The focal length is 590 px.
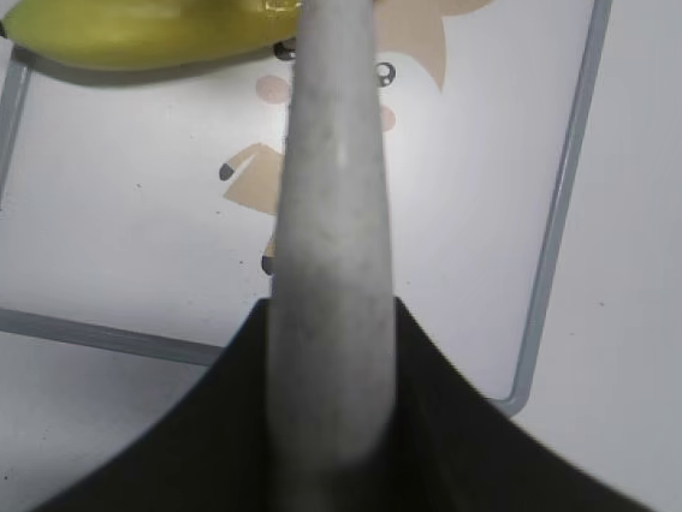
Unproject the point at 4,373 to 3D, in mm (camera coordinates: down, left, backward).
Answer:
(44, 126, -223)

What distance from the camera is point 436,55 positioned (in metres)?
0.23

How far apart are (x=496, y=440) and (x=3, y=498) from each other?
224 millimetres

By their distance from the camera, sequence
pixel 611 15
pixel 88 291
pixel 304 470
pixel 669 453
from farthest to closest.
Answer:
pixel 669 453
pixel 611 15
pixel 88 291
pixel 304 470

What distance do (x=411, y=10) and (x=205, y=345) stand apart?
0.15m

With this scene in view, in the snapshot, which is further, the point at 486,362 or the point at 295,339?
the point at 486,362

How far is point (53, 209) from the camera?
0.712 feet

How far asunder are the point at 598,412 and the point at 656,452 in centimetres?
3.4

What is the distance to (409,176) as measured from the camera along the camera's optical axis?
0.24 m

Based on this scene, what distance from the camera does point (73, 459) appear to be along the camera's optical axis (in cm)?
23.0

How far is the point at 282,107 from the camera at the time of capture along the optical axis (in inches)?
8.90

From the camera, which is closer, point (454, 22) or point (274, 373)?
point (274, 373)

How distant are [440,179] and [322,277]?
158mm

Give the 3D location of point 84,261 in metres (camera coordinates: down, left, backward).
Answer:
(0.002, 0.095, -0.220)

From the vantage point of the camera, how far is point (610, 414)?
0.865 ft

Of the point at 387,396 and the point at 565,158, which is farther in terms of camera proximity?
the point at 565,158

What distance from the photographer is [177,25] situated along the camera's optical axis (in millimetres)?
187

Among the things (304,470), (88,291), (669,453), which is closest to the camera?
(304,470)

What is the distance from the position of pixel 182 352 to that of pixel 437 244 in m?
0.11

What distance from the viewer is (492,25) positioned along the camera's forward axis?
9.32 inches

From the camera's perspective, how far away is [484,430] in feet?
0.24

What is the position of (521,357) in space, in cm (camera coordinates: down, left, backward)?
(4.3, -7.6, -25.2)

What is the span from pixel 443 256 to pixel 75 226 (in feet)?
0.47
